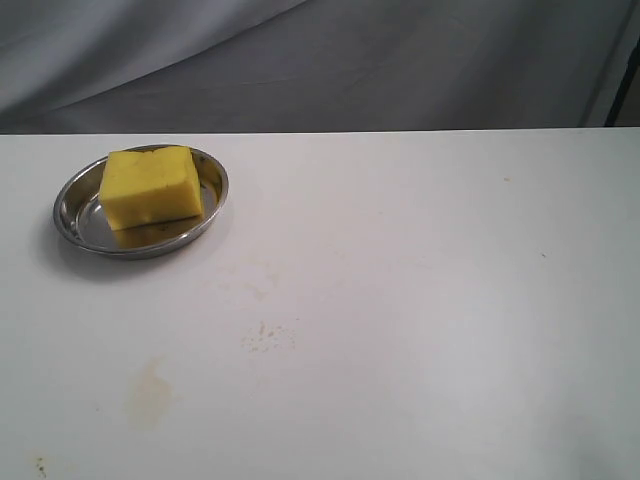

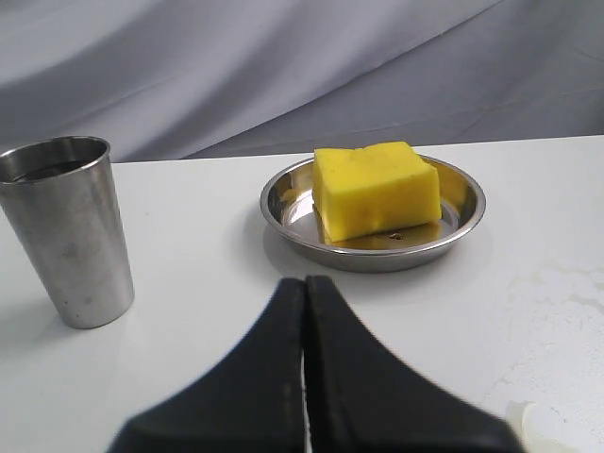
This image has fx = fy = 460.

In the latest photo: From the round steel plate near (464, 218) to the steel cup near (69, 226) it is 14 inches.
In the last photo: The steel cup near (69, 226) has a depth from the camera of 13 inches.
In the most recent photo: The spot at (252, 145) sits 44 inches from the camera.
